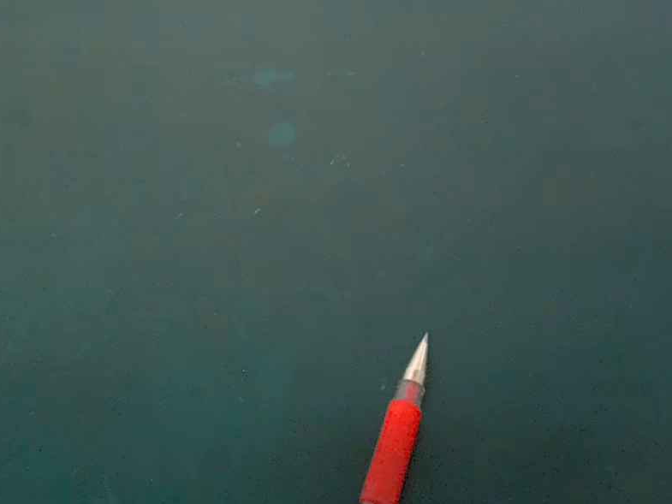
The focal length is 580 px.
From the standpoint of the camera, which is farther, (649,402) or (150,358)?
(150,358)

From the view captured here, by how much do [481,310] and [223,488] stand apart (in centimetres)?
10.4

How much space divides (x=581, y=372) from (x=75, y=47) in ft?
1.007

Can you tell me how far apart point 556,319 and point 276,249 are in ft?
0.361

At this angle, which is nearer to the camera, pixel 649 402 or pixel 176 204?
pixel 649 402

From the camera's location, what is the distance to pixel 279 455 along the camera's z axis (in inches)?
7.12

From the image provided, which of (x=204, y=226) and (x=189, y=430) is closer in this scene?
(x=189, y=430)

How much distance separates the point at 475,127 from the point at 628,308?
10.8 cm

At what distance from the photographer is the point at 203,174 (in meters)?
0.264

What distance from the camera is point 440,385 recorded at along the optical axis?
19.1cm

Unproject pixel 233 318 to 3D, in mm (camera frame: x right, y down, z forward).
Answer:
(-36, 23, 215)

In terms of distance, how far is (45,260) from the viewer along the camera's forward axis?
0.785 ft

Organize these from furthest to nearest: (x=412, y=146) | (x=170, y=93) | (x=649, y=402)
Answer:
(x=170, y=93), (x=412, y=146), (x=649, y=402)

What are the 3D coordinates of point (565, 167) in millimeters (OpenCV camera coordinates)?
(102, -35, 250)

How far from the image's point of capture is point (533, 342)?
0.648 feet

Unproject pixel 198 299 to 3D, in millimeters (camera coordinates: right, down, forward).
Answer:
(-51, 17, 222)

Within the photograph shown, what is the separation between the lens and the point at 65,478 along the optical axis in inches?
7.19

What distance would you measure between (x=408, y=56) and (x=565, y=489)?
0.218m

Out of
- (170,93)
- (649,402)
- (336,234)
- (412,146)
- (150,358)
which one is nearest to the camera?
(649,402)

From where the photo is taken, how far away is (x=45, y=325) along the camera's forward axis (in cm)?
22.0

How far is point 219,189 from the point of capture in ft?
0.844

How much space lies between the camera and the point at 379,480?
0.563ft

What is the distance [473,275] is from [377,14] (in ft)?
0.604
